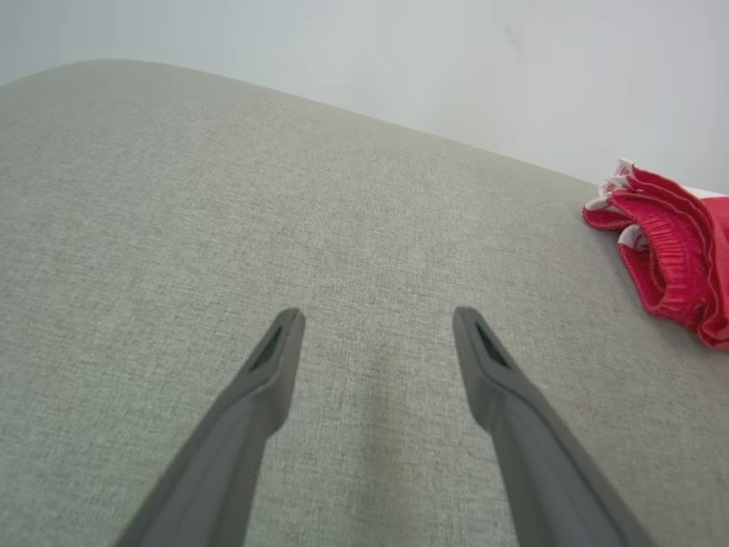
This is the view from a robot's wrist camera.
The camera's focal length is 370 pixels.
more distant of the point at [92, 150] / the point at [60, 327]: point at [92, 150]
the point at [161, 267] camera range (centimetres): 16
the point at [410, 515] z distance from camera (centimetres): 12
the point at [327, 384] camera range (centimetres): 14
